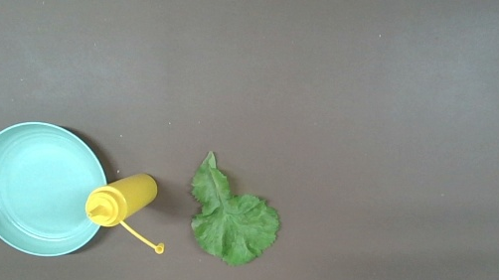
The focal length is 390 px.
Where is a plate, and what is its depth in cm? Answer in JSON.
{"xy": [39, 189], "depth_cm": 57.7}
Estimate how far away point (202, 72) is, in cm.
54.2
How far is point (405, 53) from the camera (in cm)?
52.7
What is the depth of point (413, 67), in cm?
52.9
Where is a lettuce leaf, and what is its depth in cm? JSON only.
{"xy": [236, 223], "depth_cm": 57.2}
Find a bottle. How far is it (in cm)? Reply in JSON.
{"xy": [123, 199], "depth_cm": 44.0}
